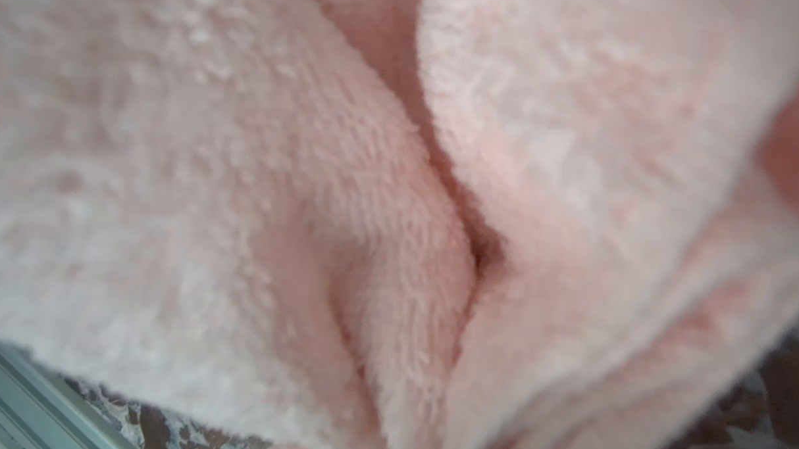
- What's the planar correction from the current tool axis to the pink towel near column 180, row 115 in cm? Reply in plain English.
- To center the pink towel on the tool axis, the gripper moves 3.2 centimeters to the left and 7.1 centimeters up.
